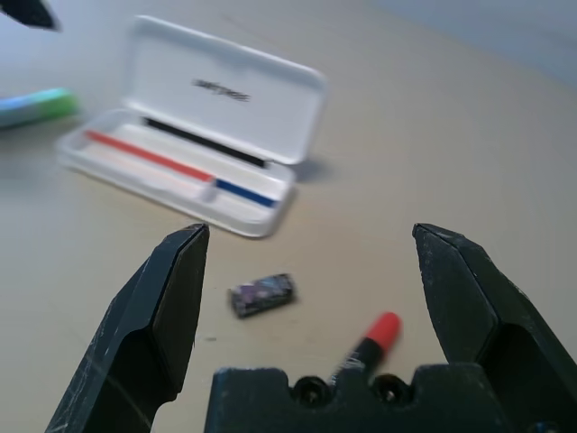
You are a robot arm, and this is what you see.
Question: What's the 3D distance the spot at (449, 128) to the spot at (389, 360)? A rough figure will do.
Answer: 39 cm.

Question: Tell me the distance from the viewpoint to the spot at (312, 383). A rough figure will do.
Answer: 6 cm.

Question: How far is the spot at (230, 195) from where the picture was taken? A rough figure will do.
Answer: 32 cm.

Question: Depth reading at the spot at (244, 125)? A rough figure will do.
Answer: 35 cm.

Question: Please tell me the depth of the spot at (449, 128) as seen from the camera. A rough figure will do.
Answer: 50 cm.

Question: I'm wondering how far the spot at (244, 125) is from the spot at (230, 195). A rough figure will do.
Answer: 8 cm.

Question: Judging by depth only, is the spot at (490, 90) nearer to the viewer than the spot at (389, 360)?
Answer: Nope.

Question: Depth to the spot at (95, 53), please. A rough figure will do.
Answer: 48 cm.

